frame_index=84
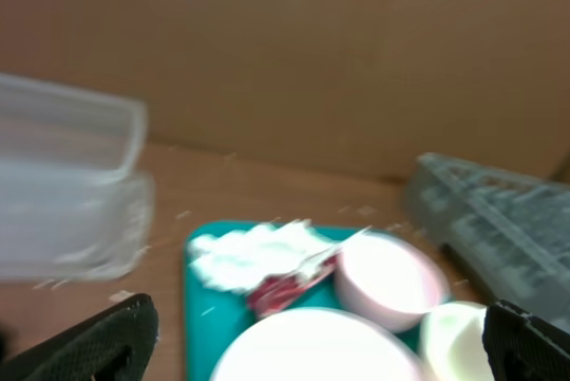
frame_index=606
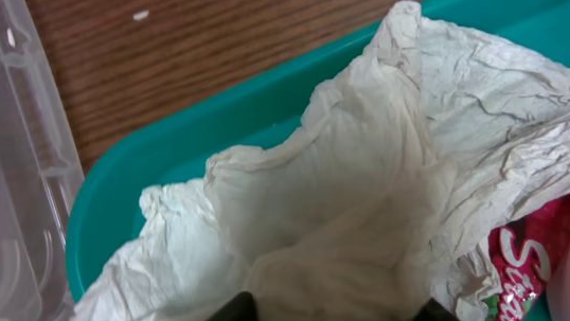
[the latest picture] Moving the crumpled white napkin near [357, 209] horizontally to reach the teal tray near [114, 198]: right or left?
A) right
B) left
B) left
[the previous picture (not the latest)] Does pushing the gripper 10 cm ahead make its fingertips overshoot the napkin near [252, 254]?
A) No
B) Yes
A) No
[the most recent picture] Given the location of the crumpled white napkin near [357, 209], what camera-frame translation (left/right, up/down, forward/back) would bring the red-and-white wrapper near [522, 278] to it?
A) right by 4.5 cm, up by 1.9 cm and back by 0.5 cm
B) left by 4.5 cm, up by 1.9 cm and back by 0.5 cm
B) left by 4.5 cm, up by 1.9 cm and back by 0.5 cm
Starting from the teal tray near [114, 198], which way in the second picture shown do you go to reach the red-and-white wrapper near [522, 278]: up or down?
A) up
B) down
B) down
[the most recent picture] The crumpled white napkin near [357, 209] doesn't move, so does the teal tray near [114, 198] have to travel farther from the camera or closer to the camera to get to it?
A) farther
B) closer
B) closer
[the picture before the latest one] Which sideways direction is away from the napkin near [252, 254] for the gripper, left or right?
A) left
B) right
B) right
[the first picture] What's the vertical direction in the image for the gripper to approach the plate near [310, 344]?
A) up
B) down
B) down
